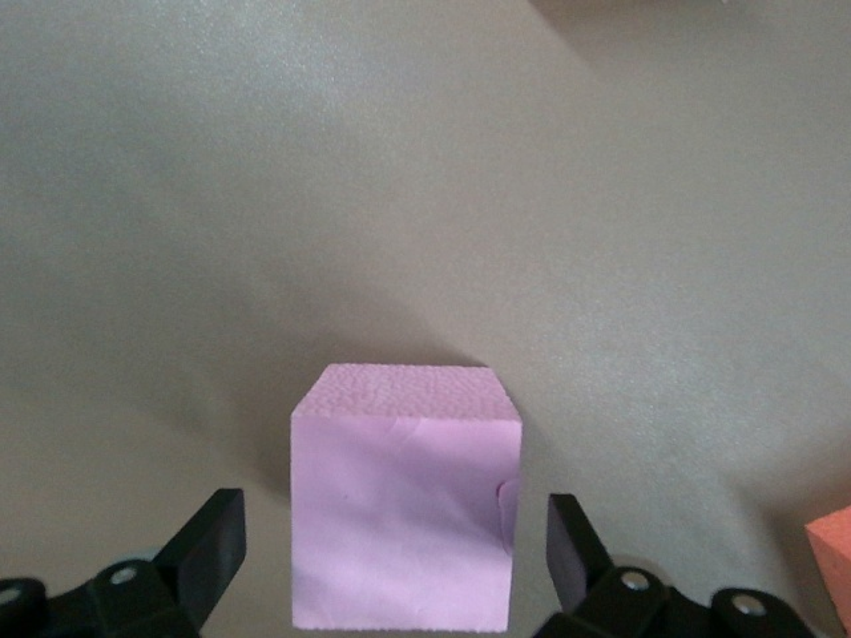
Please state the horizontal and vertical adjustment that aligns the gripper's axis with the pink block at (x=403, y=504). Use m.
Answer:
0.003 right, then 0.017 up
